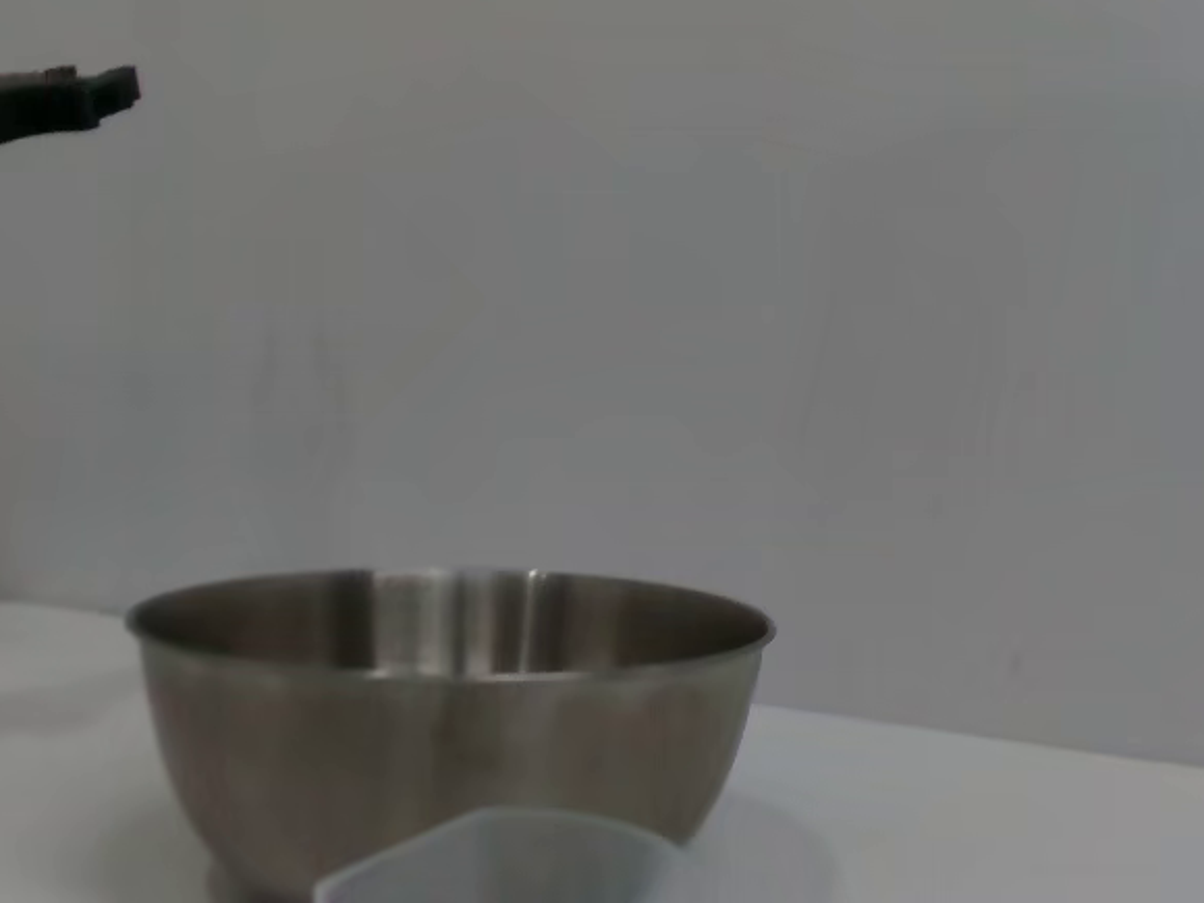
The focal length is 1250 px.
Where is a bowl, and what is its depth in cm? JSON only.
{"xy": [449, 717], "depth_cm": 37.2}
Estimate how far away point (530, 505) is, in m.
0.762
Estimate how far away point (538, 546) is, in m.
0.761
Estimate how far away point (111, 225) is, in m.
0.868
